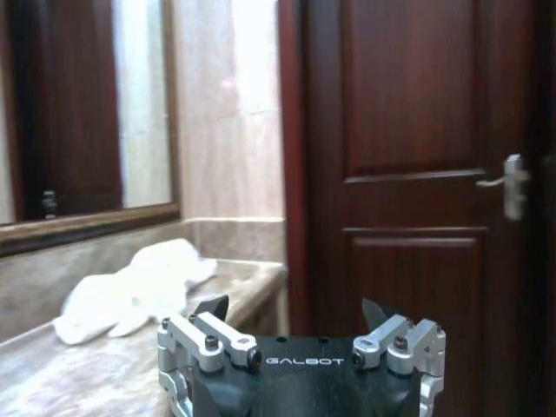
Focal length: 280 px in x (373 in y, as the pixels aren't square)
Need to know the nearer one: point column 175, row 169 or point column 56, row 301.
point column 56, row 301
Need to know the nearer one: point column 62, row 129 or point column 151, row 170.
point column 151, row 170
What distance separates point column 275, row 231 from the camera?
100.7 cm
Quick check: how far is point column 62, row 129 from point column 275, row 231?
127.9 cm
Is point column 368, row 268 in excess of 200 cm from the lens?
no
